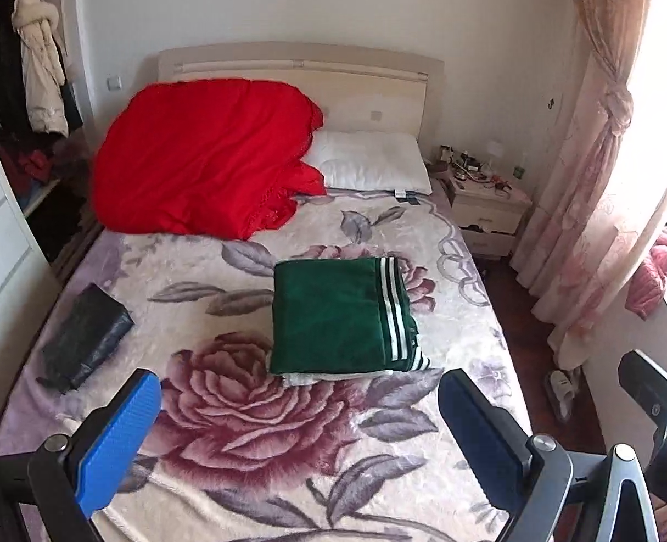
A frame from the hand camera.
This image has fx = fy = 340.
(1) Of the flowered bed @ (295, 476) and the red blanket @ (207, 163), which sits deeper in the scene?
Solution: the red blanket
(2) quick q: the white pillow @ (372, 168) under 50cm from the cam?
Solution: nope
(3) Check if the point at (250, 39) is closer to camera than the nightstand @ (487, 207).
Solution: yep
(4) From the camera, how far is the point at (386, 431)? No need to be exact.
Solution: 55cm
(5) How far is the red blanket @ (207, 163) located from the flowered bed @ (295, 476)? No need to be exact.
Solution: 82cm
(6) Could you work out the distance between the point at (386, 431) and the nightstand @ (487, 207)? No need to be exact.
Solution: 106cm
